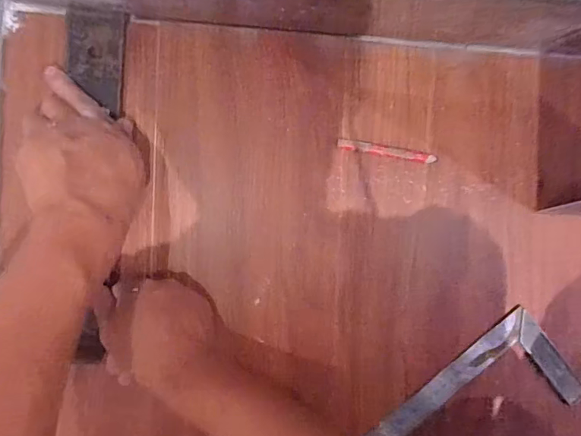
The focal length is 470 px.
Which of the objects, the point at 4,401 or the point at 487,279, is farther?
the point at 487,279

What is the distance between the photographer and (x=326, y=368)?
0.478 meters

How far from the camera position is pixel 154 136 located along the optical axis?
1.507 feet

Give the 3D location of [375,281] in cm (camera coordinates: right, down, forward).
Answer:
(8.8, 6.6, 47.7)

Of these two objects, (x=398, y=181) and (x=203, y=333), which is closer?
(x=203, y=333)

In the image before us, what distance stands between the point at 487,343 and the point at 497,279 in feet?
0.226

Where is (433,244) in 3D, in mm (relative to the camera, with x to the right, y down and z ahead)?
(149, 28, 477)

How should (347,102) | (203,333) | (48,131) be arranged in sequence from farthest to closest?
(347,102) → (203,333) → (48,131)

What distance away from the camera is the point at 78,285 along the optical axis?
0.315 meters

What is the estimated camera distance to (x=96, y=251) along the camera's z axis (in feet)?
1.077

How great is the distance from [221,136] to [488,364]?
0.367 m

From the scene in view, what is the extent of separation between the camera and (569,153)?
0.476 meters

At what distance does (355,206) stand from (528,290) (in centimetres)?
21.0

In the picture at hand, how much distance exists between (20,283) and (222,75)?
10.22 inches

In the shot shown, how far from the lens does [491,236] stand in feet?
1.575

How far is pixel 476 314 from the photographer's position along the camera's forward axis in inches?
18.96

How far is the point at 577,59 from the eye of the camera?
0.476 meters

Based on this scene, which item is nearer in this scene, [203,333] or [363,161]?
[203,333]

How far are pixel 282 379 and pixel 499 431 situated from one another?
24.2 cm

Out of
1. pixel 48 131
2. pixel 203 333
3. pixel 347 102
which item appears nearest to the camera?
pixel 48 131

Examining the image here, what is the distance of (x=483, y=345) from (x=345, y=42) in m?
0.346

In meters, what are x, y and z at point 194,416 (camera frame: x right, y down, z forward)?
(-0.073, 0.152, 0.362)

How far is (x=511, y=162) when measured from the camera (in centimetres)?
47.5
